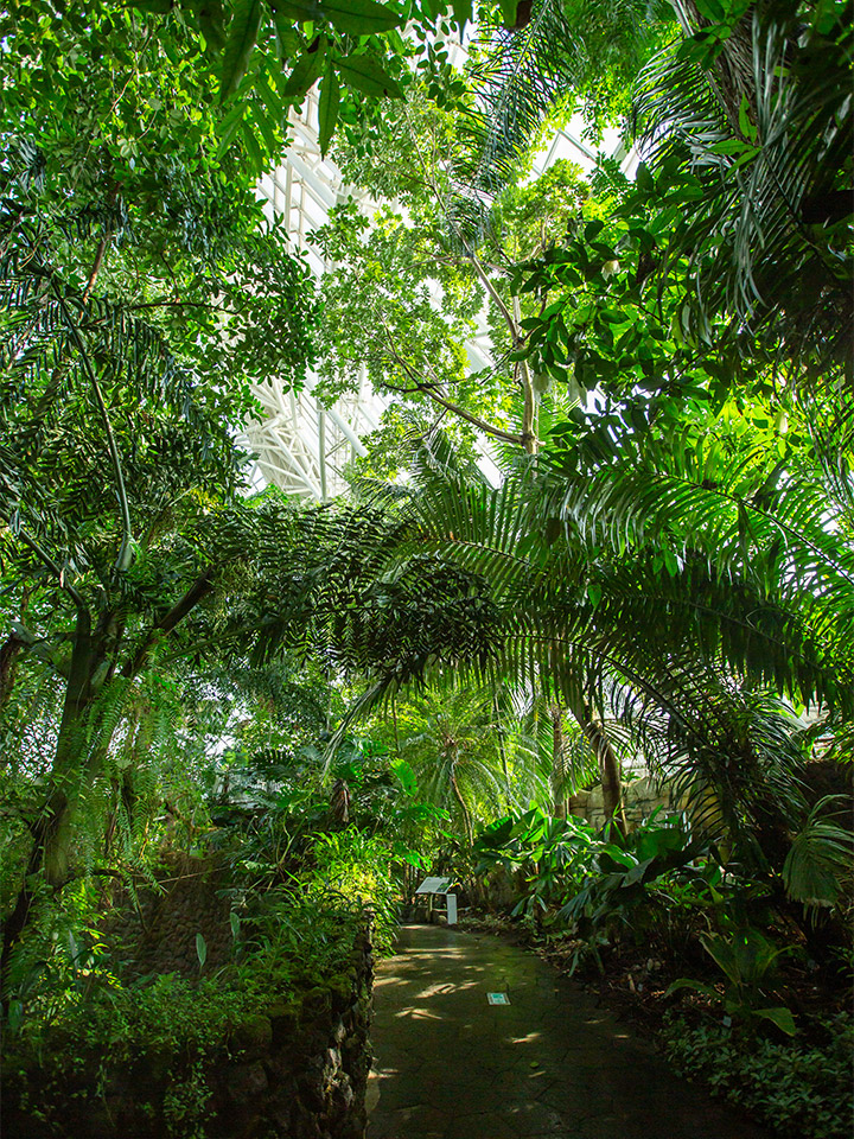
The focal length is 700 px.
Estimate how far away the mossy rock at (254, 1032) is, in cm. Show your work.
Endpoints: (232, 1037), (272, 1037)
Actual size ≈ 14.4 cm
Apparent size = 272 - 232 = 40 px
Distance = focal length * actual size / apparent size = 700 * 14.4 / 40 = 252.0 cm
